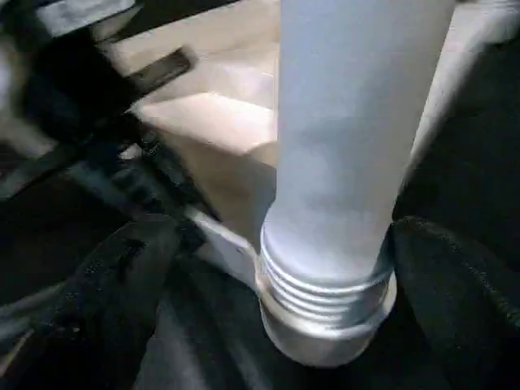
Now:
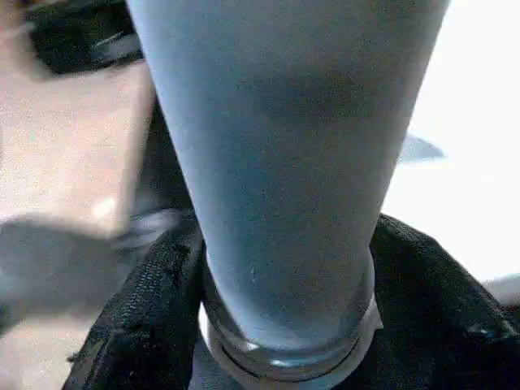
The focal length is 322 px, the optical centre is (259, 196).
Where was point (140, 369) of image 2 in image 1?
on the gripper
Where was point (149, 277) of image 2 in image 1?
on the gripper
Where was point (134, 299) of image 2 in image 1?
on the gripper
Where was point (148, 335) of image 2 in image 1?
on the gripper
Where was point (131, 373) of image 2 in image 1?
on the gripper
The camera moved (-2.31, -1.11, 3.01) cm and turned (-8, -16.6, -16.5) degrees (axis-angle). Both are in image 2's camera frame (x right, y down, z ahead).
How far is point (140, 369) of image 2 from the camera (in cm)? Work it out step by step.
Same point in image 1: it moves with the camera, so can't triangulate
Depth by eye ≈ 5.9 cm
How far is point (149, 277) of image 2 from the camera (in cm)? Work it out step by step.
Same point in image 1: it moves with the camera, so can't triangulate
Depth by eye ≈ 7.0 cm
